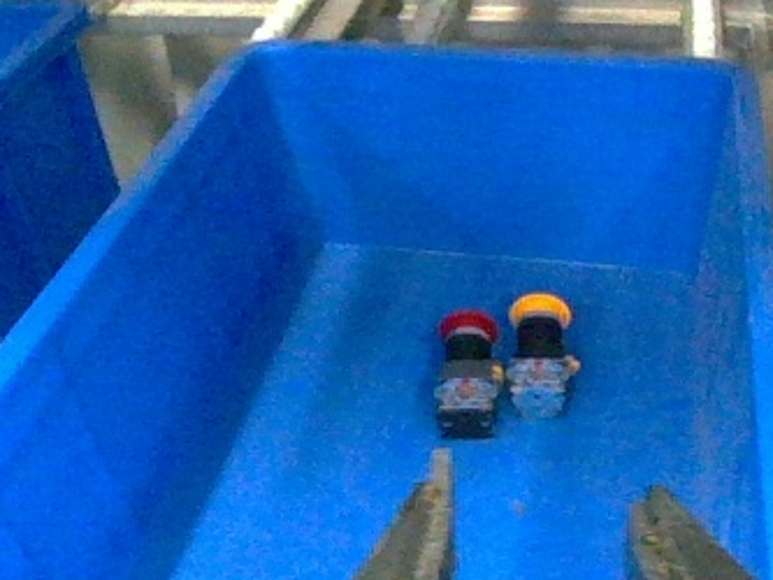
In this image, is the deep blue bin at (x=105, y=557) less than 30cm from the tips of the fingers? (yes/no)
no

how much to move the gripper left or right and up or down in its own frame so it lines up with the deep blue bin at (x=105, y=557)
18.8cm to the left / 26.8cm down

